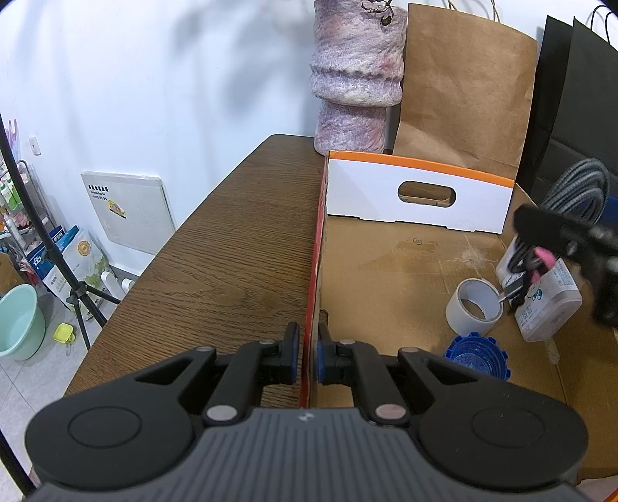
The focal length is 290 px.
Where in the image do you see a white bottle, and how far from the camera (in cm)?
(549, 308), 16.8 cm

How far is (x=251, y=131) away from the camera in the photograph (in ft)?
1.773

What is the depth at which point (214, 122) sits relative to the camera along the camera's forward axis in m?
0.545

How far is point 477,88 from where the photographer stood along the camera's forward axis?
30.9cm

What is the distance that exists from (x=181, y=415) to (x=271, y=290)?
0.621ft

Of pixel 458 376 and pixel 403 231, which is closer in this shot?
pixel 458 376

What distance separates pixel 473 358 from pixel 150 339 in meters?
0.249

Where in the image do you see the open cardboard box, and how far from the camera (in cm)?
(386, 262), 26.5 cm

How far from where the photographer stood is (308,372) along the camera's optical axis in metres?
0.122

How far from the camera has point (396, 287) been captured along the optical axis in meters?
0.243

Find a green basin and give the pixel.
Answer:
(17, 320)

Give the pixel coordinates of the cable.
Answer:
[580, 189]

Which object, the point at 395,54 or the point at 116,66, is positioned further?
the point at 116,66

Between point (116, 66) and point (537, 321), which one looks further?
point (116, 66)

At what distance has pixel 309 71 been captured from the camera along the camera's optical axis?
0.429 m

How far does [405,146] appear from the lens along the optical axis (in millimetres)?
408

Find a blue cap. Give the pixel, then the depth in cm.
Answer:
(477, 353), 17.9 cm

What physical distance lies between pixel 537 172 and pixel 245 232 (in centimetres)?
41.4

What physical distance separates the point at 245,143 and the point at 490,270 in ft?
1.675

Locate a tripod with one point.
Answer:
[58,262]

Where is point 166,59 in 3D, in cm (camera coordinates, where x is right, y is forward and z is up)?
(-30.6, 45.5, 42.5)

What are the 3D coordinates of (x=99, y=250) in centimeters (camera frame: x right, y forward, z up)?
(-93.8, 105.1, 3.5)

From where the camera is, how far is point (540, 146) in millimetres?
295
